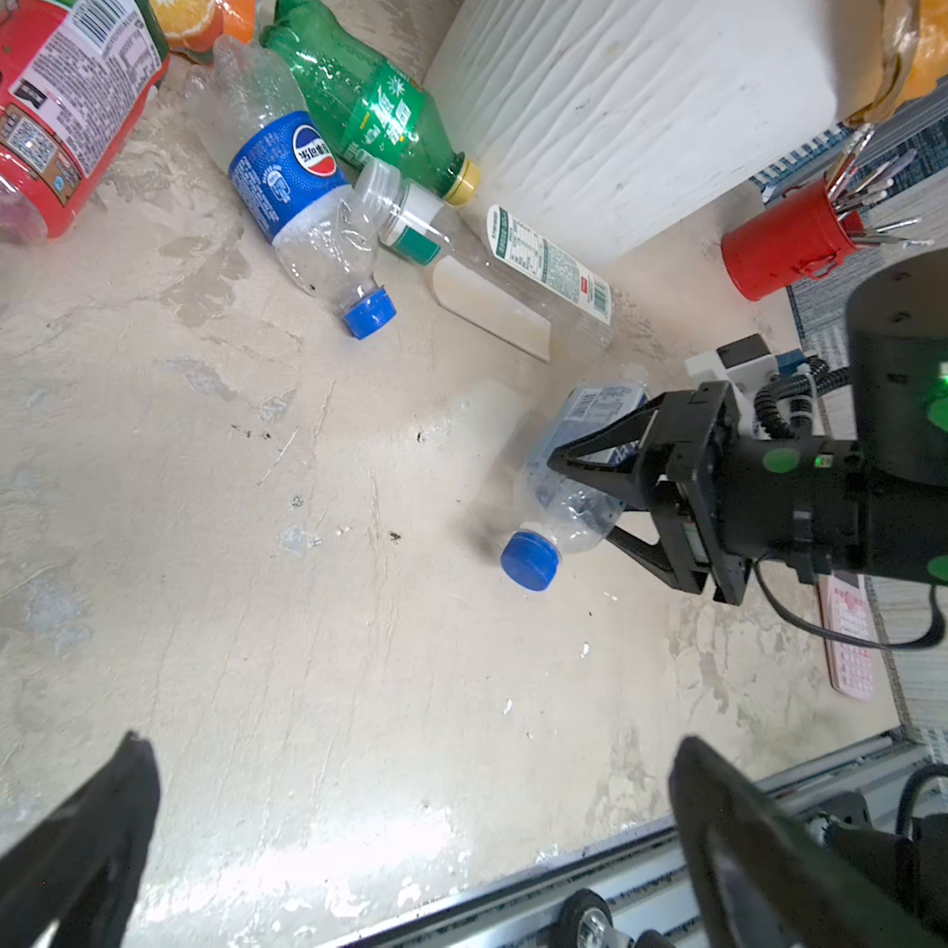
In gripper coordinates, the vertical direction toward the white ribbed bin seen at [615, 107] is up.
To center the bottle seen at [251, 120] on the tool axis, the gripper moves 80 mm to the left and 111 mm up.
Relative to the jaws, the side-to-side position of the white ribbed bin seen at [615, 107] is 125 mm to the right.
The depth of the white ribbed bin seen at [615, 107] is 314 mm.
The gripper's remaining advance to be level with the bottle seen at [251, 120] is 259 mm.
